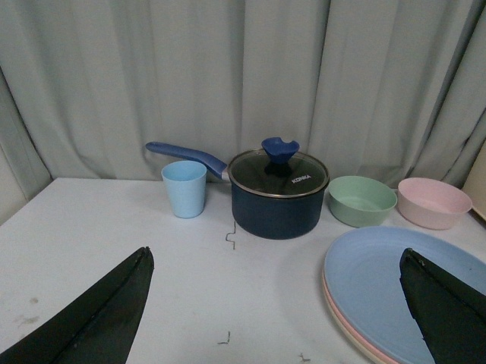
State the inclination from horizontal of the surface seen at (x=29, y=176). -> approx. 89°
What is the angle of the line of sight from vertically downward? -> approx. 61°
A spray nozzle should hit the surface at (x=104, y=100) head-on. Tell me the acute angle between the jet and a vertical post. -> approx. 83°
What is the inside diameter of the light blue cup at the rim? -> approx. 7 centimetres
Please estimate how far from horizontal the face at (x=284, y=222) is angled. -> approx. 84°
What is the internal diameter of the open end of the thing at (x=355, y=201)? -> approx. 11 centimetres
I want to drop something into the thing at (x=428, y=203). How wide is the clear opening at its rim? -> approx. 12 centimetres
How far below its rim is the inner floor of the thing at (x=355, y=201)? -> approx. 4 centimetres
